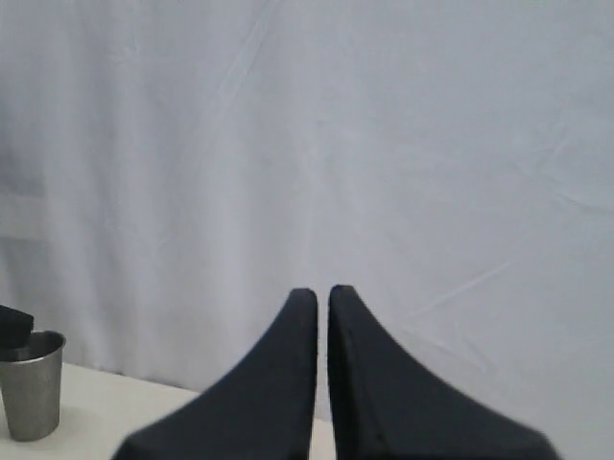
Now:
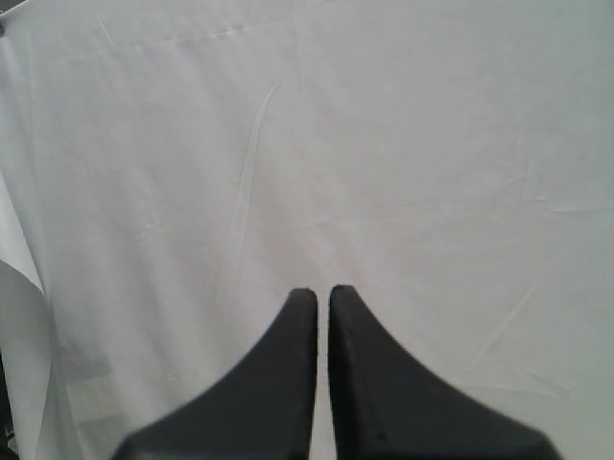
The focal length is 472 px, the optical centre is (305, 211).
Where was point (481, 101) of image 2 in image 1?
[548, 50]
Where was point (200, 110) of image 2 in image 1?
out of view
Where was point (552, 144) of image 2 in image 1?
[598, 126]
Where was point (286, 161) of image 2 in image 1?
[308, 37]
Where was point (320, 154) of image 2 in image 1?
[350, 44]
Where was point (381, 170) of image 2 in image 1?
[409, 87]
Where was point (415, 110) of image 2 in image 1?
[474, 33]
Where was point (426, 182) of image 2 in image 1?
[451, 119]
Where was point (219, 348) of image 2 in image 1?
[169, 212]
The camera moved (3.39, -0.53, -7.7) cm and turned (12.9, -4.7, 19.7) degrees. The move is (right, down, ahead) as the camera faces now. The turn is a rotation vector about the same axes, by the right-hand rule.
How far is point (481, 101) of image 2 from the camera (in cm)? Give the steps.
In image 1: (548, 50)
Lens distortion: small
With the camera's turn undone = (548, 50) rotated by (-12.9, 4.7, -19.7) degrees = (530, 81)
Shift in x = 530 - 481 = 49 px
Pixels from centre = 530 - 305 = 225 px
Depth = (focal length * move right - pixels from centre * move ahead) / shift = (472 * 3.39 - 225 * (-7.7)) / 49 = (1600.08 - (-1732.5)) / 49 = 3332.58 / 49 = 68.0 cm
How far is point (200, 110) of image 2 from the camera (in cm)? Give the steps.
In image 1: out of view, so can't triangulate
Estimated depth ~ 79.0 cm
